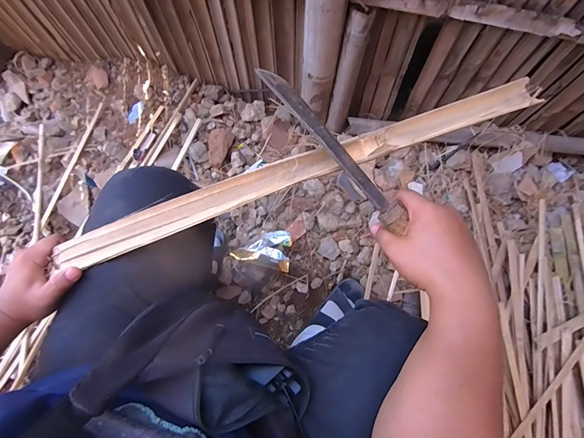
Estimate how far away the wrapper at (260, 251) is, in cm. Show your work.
Endpoints: (229, 253), (289, 269)
True size ≈ 15.2 cm
Size in pixels = √((289 - 229)² + (269 - 253)²) = 62 px
Focal length ≈ 300 px
Depth = focal length · true size / size in pixels = 300 · 15.2 / 62 = 73.5 cm
